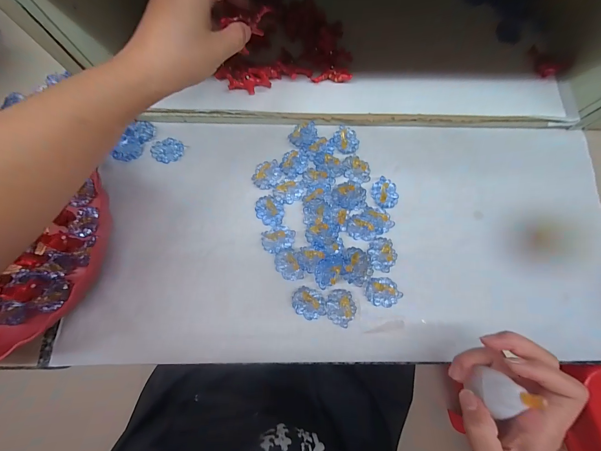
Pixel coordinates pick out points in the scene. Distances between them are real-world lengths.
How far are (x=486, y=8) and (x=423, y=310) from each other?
1.313ft

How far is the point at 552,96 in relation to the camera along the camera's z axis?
1.026 ft

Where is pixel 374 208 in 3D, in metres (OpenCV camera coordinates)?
(0.087, -0.021, 0.298)

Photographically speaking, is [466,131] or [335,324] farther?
[466,131]

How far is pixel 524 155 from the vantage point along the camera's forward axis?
310 millimetres

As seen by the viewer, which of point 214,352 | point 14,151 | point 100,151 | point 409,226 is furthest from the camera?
point 409,226

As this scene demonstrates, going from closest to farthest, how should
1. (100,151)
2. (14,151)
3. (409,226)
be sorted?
(14,151) < (100,151) < (409,226)

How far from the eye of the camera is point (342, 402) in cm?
33.2

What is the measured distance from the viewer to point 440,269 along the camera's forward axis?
290 mm

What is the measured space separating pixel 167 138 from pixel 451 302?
384 mm

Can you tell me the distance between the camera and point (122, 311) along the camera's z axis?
272mm

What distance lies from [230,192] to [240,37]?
0.151 m

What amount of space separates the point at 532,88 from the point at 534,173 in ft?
0.345

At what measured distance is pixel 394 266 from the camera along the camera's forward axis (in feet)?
0.927

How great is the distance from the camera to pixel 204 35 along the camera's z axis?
0.188m

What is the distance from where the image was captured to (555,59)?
323mm

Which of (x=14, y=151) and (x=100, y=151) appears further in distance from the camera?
(x=100, y=151)

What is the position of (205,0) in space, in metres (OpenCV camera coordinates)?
(-0.068, -0.161, 0.181)

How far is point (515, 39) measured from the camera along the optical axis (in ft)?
1.070

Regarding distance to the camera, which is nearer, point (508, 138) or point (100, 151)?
point (100, 151)

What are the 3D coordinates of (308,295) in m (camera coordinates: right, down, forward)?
(0.009, 0.075, 0.272)

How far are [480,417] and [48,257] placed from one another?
0.417 m

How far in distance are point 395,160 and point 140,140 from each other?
0.315 metres
